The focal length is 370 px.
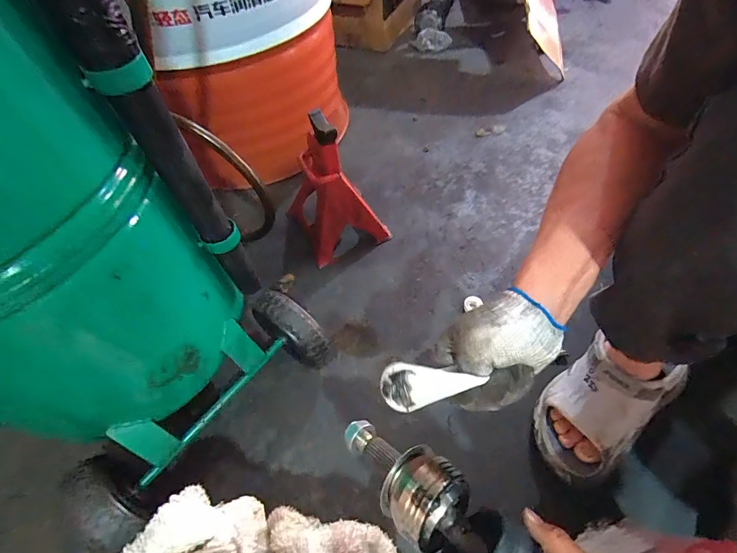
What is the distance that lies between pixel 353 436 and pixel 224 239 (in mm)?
284

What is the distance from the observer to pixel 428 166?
0.954 m

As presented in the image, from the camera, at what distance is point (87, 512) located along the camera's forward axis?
16.67 inches

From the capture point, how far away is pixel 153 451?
499 mm

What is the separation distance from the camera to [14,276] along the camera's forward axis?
11.08 inches

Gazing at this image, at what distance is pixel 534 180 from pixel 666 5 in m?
1.178

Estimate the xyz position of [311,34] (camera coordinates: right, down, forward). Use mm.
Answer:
(-123, -525, 794)

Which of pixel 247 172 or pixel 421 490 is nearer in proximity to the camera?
pixel 421 490

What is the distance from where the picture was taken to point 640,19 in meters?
1.348

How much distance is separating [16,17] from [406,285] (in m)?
0.628

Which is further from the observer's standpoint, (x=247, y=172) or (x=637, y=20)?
(x=637, y=20)

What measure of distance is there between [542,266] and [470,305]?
36.9 cm

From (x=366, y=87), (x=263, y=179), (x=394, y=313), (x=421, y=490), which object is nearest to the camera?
(x=421, y=490)

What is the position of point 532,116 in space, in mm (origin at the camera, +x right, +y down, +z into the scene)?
(470, -458, 1049)

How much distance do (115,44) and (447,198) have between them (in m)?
0.723

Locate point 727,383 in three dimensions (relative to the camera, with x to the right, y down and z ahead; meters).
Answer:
(0.586, 0.175, 0.597)

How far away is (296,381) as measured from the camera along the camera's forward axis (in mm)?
650

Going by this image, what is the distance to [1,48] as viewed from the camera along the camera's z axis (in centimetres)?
24.5

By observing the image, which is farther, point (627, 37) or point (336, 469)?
point (627, 37)

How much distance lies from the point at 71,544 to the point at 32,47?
62.4 cm

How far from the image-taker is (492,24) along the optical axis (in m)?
1.430

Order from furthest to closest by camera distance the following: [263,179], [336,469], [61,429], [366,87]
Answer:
[366,87] → [263,179] → [336,469] → [61,429]

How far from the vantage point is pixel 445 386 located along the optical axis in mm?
292
